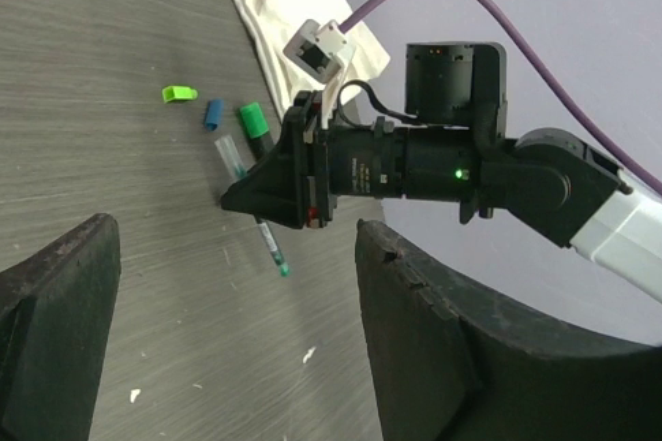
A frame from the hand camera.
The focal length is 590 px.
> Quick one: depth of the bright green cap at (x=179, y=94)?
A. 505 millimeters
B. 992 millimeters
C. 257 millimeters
A
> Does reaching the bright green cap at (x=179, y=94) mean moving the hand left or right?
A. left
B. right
A
